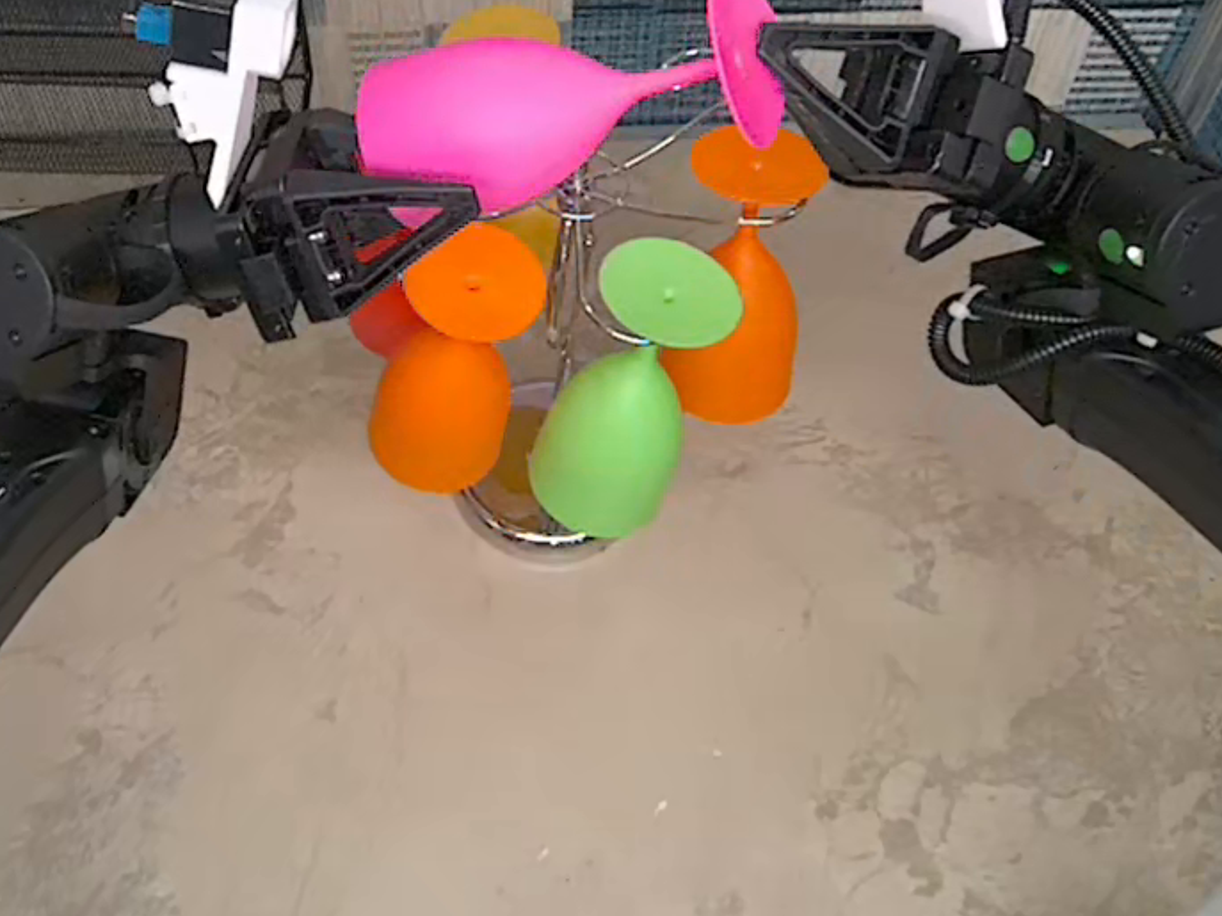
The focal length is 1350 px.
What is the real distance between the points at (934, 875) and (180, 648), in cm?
50.9
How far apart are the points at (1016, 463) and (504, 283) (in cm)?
52.2
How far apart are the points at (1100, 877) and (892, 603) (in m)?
0.203
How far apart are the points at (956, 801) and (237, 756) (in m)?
0.463
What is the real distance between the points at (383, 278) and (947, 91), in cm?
25.6
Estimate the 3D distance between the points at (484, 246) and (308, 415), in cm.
38.6
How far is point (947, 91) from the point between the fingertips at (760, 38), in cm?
8.3
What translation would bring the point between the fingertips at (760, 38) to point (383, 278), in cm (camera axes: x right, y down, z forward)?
-16.2, 10.4, -0.8
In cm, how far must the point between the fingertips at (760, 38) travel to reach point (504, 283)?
19.3
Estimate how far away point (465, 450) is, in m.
0.787
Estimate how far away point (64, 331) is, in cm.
54.0
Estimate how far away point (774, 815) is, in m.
0.853
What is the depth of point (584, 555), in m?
0.981
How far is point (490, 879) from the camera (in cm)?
83.0
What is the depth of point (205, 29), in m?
0.531
